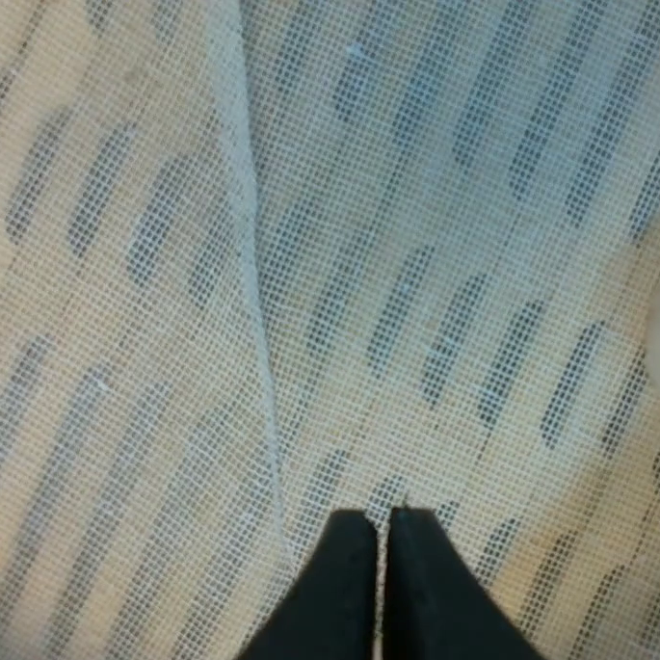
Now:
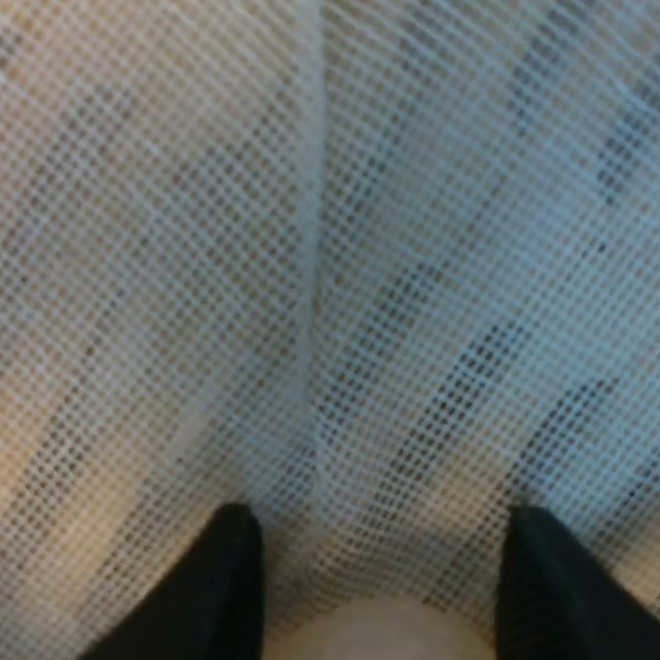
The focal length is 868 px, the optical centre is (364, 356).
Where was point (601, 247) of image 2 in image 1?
[435, 427]
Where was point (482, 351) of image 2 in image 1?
[381, 493]
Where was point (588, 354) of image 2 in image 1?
[440, 486]
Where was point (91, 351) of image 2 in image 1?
[160, 524]
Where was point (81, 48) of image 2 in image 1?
[142, 365]
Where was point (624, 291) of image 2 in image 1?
[453, 449]
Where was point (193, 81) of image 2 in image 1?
[201, 372]
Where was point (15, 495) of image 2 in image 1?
[122, 618]
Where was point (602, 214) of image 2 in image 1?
[431, 408]
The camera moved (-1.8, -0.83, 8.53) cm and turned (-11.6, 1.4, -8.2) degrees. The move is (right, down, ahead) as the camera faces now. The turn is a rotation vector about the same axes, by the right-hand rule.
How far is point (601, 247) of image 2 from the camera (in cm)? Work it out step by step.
Same point in image 1: (435, 427)
Lens distortion: small
Without the rotation = (435, 427) rotated by (11.6, -1.4, 8.2) degrees = (416, 259)
Parallax in x = 416 - 601 = -185 px
Pixels from centre = 416 - 364 = 52 px
Depth = (focal length * move right - pixels from centre * move ahead) / parallax = (868 * (-1.8) - 52 * 8.53) / (-185) = (-1562.4 - 443.56) / (-185) = -2005.96 / (-185) = 10.8 cm
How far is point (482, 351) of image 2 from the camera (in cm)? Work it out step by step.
Same point in image 1: (381, 493)
Lens distortion: small
Without the rotation = (381, 493) rotated by (11.6, -1.4, 8.2) degrees = (353, 316)
Parallax in x = 353 - 482 = -129 px
Pixels from centre = 353 - 364 = -11 px
Depth = (focal length * move right - pixels from centre * move ahead) / parallax = (868 * (-1.8) - (-11) * 8.53) / (-129) = (-1562.4 - (-93.83)) / (-129) = -1468.57 / (-129) = 11.4 cm
